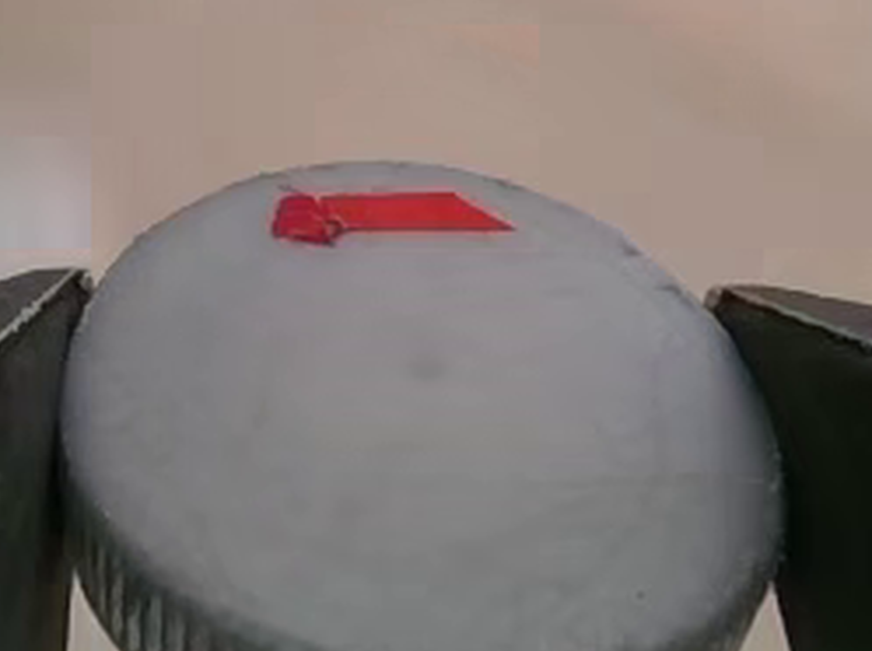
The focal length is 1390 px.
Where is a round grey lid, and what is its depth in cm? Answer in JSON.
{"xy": [425, 477], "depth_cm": 8.1}
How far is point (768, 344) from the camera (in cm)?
9.1
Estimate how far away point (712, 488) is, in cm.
8.2
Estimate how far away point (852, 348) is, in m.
0.08
